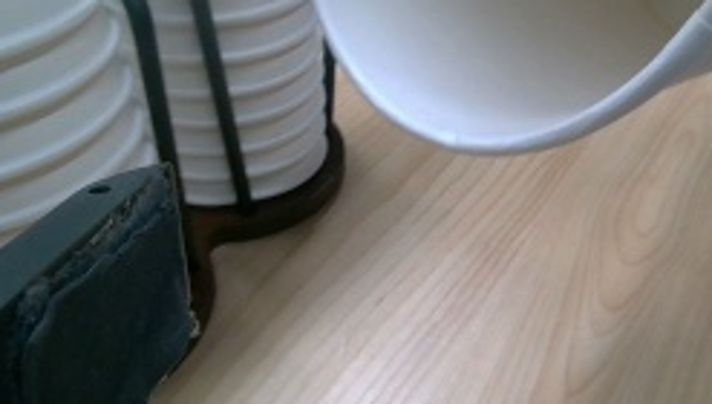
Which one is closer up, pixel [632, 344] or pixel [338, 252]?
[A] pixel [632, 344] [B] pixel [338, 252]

[A] pixel [632, 344]

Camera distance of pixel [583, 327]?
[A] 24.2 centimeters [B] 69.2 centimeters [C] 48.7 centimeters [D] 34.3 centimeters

[A] 24.2 centimeters

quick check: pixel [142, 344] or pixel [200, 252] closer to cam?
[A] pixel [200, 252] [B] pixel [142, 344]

[B] pixel [142, 344]

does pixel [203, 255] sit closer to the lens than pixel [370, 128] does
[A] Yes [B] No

[A] Yes

